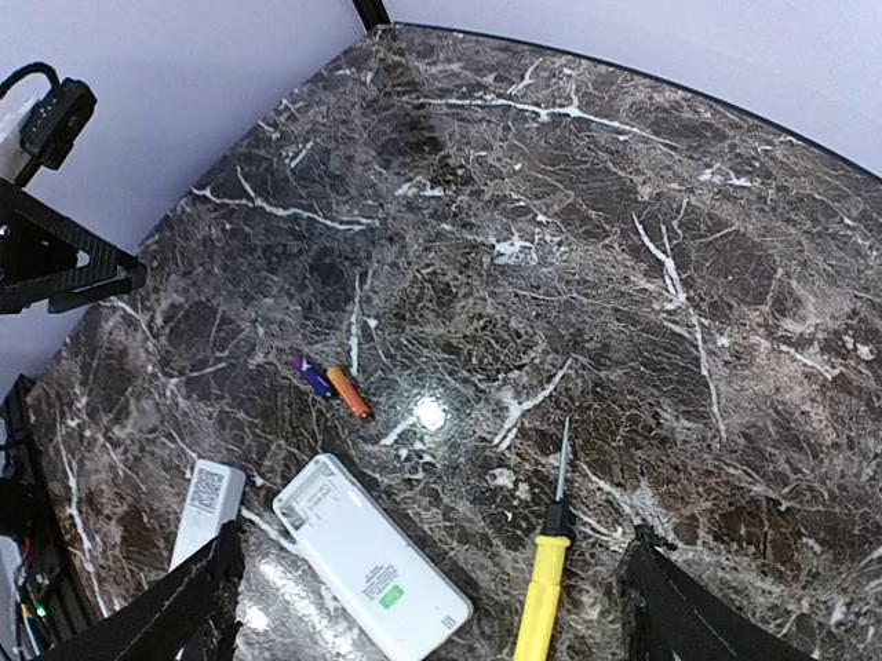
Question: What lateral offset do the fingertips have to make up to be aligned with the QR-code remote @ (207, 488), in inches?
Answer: 6.0 in to the left.

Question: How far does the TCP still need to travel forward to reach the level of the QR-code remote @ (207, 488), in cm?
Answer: About 15.2 cm.

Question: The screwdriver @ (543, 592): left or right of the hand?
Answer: Right.

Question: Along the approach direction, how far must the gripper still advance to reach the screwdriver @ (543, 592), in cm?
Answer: About 7.1 cm.

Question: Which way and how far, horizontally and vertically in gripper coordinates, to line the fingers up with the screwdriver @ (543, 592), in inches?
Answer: 2.3 in to the right / 4.9 in down.

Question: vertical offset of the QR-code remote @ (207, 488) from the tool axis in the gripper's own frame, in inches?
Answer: 5.3 in down.

